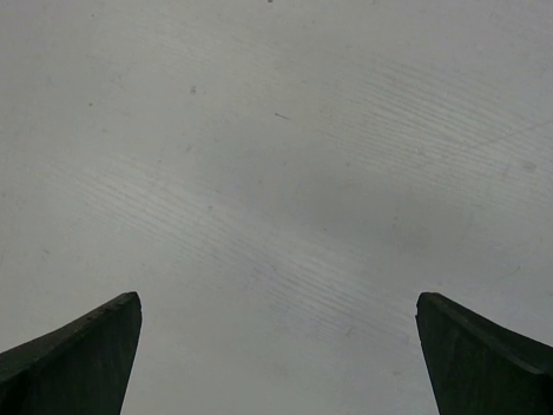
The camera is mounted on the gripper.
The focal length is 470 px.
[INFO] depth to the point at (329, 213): 29.2 centimetres.
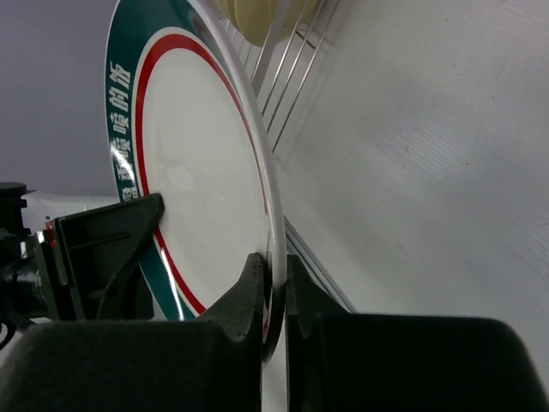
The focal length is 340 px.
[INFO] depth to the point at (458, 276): 32.6 centimetres.
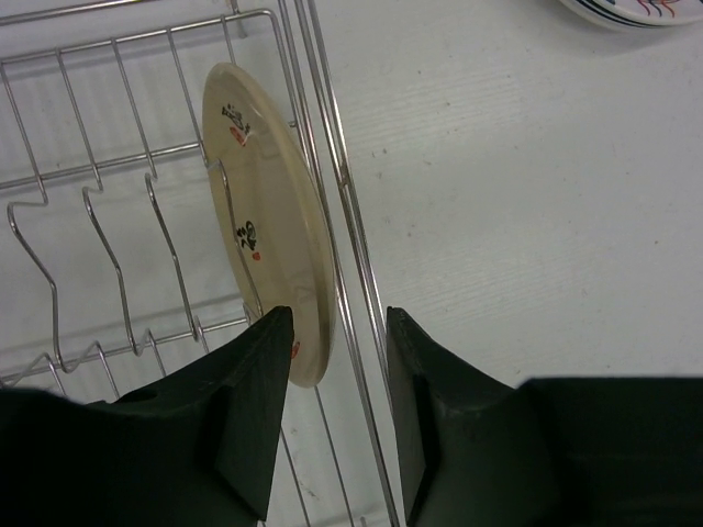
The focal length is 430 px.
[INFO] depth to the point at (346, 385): 30.8 centimetres.
